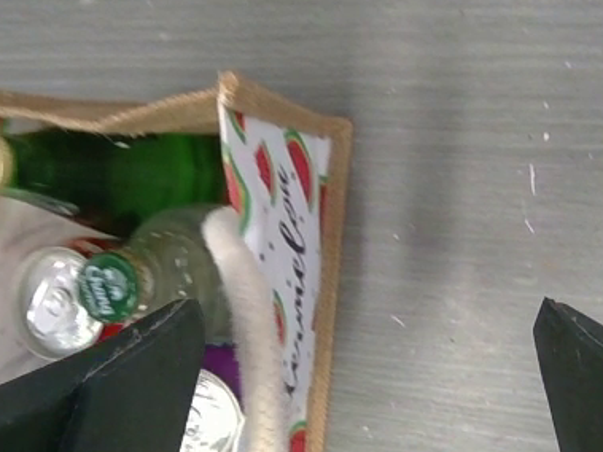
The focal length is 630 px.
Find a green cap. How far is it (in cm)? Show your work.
Position in the image: (110, 280)
Opposite edges: (109, 252), (109, 322)
Span in the image = 322 − 252 = 70 px
Physical span ≈ 2.6 cm
Distance from the camera = focal length × physical span ÷ span in the image = 630 × 2.6 ÷ 70 = 23.4 cm
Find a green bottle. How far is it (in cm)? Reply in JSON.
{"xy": [107, 182], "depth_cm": 27.3}
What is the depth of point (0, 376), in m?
0.306
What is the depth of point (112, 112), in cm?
25.3
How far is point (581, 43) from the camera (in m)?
0.346
